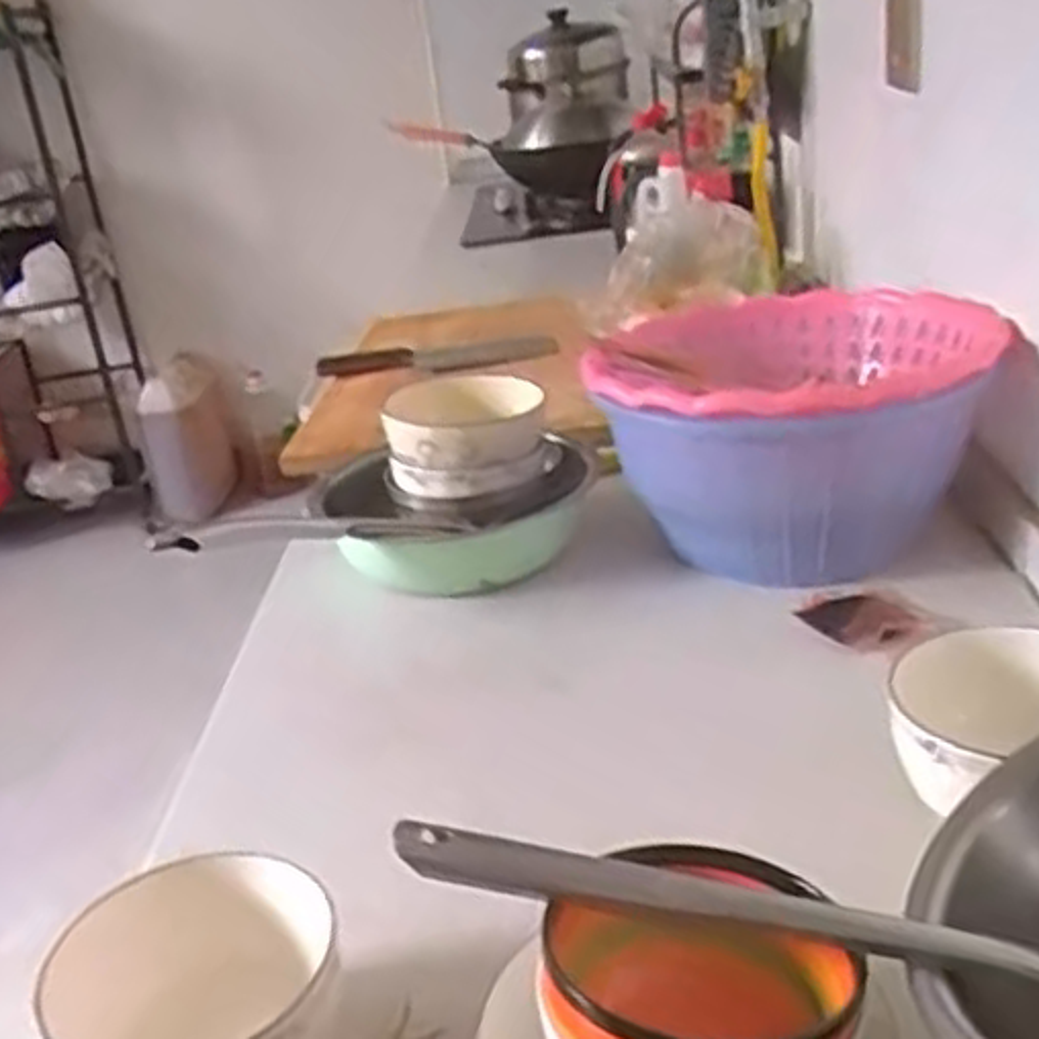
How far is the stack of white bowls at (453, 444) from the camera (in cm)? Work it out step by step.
Edges: (381, 427), (545, 427)
Actual size ≈ 13.6 cm
Apparent size = 545 − 381 = 164 px
Focal length ≈ 1220 px
Distance = focal length × actual size ÷ apparent size = 1220 × 13.6 ÷ 164 = 101.2 cm
